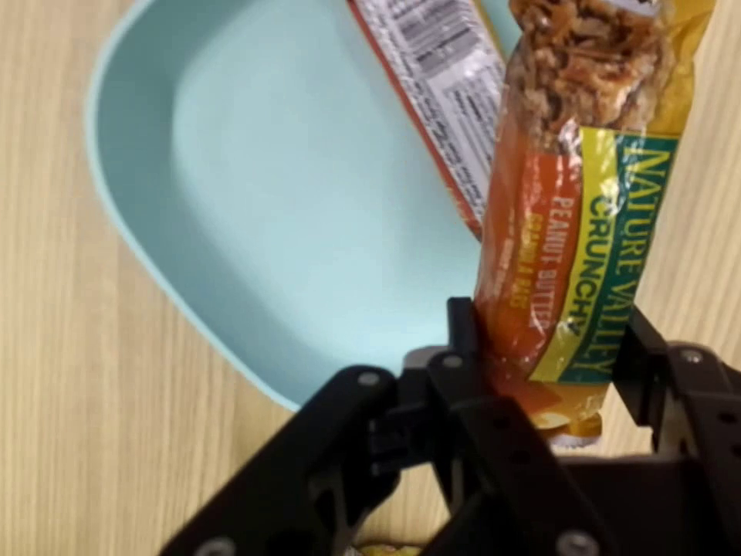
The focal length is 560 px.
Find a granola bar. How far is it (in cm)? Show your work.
Position in the image: (582, 209)
Endpoints: (487, 204), (655, 224)
Size in pixels = sqrt((655 - 487)^2 + (224 - 204)^2) = 169 px
Physical size ≈ 3.9 cm
Distance from the camera = focal length * physical size / size in pixels = 560 * 3.9 / 169 = 12.9 cm
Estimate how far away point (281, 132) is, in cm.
22.8
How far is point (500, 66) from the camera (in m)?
0.194
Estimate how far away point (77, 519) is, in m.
0.277
